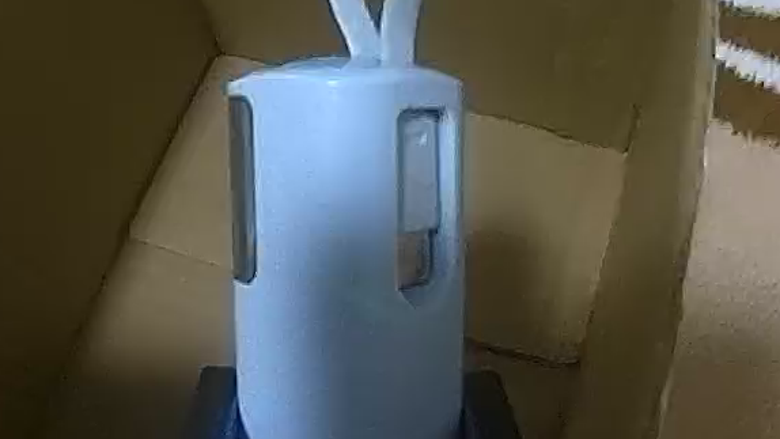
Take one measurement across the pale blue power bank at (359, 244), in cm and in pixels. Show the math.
Physical span ≈ 2.9 cm
Edges: (232, 238), (463, 249)
Span in the image = √((463 - 232)² + (249 - 238)²) = 231 px
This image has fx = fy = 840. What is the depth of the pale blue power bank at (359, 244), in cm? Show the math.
Depth = focal length × physical span / span in the image = 840 × 2.9 / 231 = 10.5 cm
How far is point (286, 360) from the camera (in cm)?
9.9
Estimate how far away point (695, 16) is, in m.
0.141
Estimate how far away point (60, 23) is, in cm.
19.2
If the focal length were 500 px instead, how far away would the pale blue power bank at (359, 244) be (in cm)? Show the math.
Depth = focal length × physical span / span in the image = 500 × 2.9 / 231 = 6.3 cm
